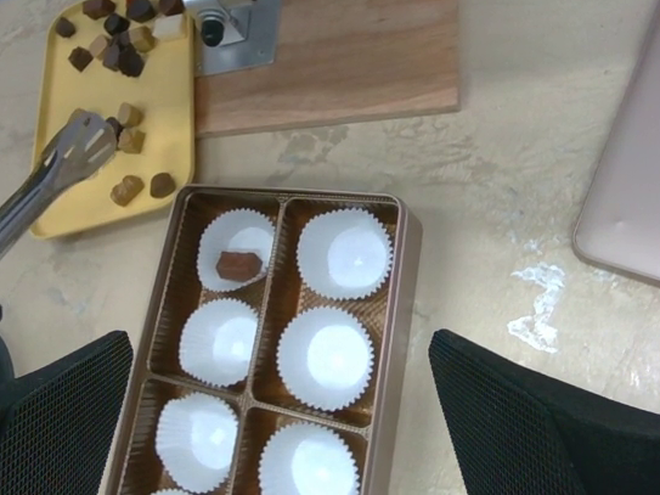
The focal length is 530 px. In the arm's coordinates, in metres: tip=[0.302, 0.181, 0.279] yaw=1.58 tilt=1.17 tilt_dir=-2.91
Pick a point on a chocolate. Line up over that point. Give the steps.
Chocolate: at (238, 266)
Going straight down, the gripper lands at: (455, 385)
Error right in the image ≈ -0.161 m
Error up in the image ≈ 0.100 m
Image right, in the arm's axes = (cos(yaw), sin(yaw)) = (cos(1.58), sin(1.58)) = (-0.009, 1.000)
Image up, in the arm's axes = (-sin(yaw), cos(yaw)) = (-1.000, -0.009)
Move = error right × image right + error up × image up = -0.161 × (-0.009, 1.000) + 0.100 × (-1.000, -0.009) = (-0.099, -0.162) m
Goal = tip + move = (0.302, 0.181) + (-0.099, -0.162) = (0.203, 0.019) m
Length of the move = √((-0.099)² + (-0.162)²) = 0.190 m
Lined up already (within 0.02 m)? 0.190 ≥ 0.02, so no
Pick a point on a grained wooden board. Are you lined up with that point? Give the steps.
Grained wooden board: at (367, 51)
Going straight down, the gripper lands at: (455, 385)
Error right in the image ≈ -0.037 m
Error up in the image ≈ 0.281 m
Image right, in the arm's axes = (cos(yaw), sin(yaw)) = (cos(1.58), sin(1.58)) = (-0.009, 1.000)
Image up, in the arm's axes = (-sin(yaw), cos(yaw)) = (-1.000, -0.009)
Move = error right × image right + error up × image up = -0.037 × (-0.009, 1.000) + 0.281 × (-1.000, -0.009) = (-0.281, -0.040) m
Goal = tip + move = (0.302, 0.181) + (-0.281, -0.040) = (0.021, 0.141) m
Length of the move = √((-0.281)² + (-0.040)²) = 0.284 m
Lined up (within 0.02 m)? 0.284 ≥ 0.02, so no
